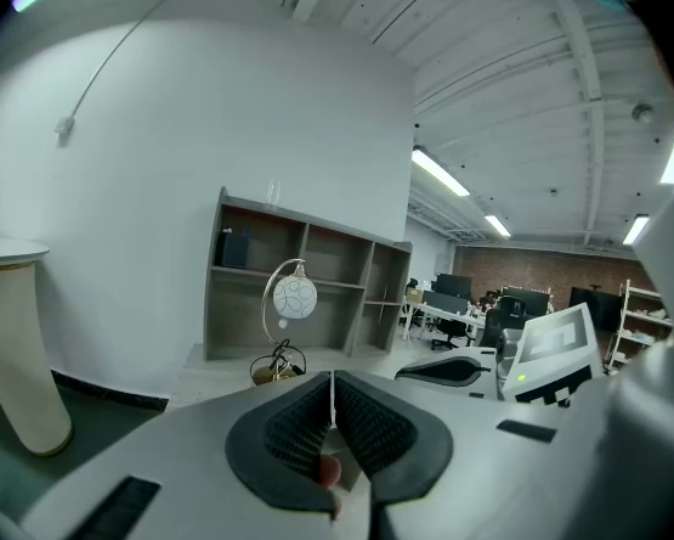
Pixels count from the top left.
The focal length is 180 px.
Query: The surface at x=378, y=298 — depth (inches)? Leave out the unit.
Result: 39.6
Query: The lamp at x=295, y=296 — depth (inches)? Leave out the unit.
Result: 19.2
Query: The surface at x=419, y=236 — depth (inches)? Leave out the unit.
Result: 182.1
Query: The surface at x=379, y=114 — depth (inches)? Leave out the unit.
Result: 36.8
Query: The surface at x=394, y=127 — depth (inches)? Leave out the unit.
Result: 39.0
